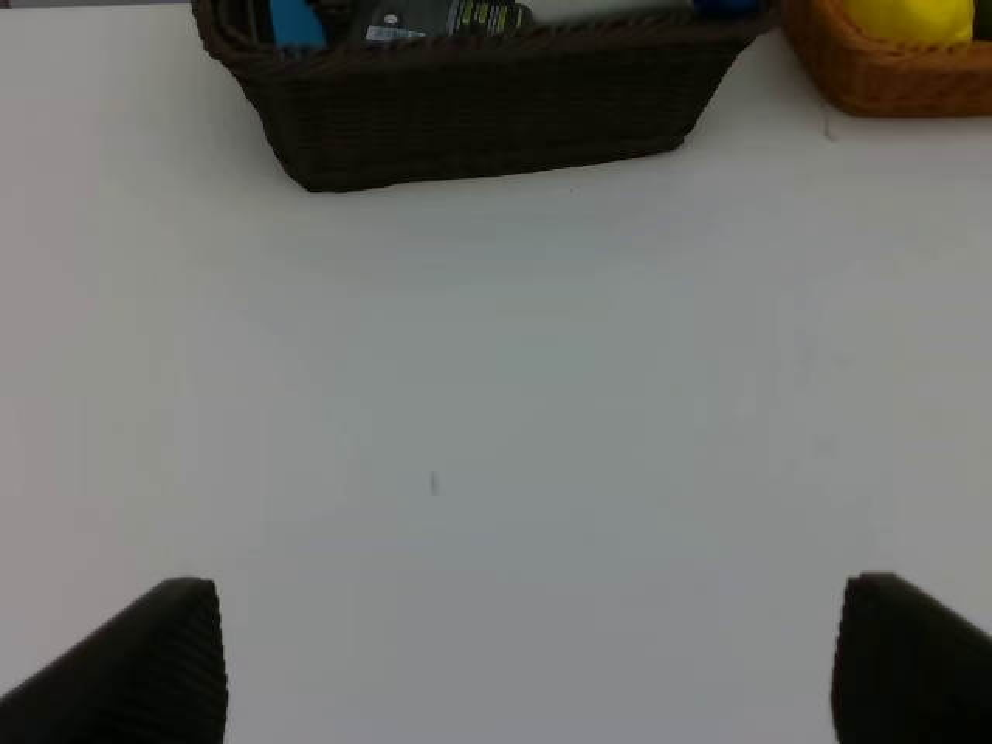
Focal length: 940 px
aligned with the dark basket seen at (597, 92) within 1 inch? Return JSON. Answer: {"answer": false}
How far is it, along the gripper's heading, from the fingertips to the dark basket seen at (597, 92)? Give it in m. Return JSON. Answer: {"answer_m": 0.426}
